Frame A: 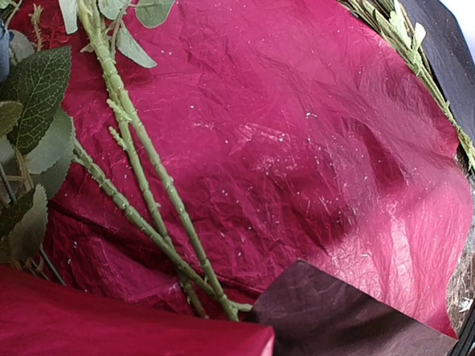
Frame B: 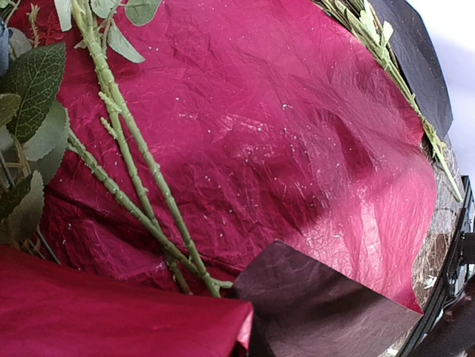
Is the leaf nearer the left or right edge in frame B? Left
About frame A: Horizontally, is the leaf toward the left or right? Left
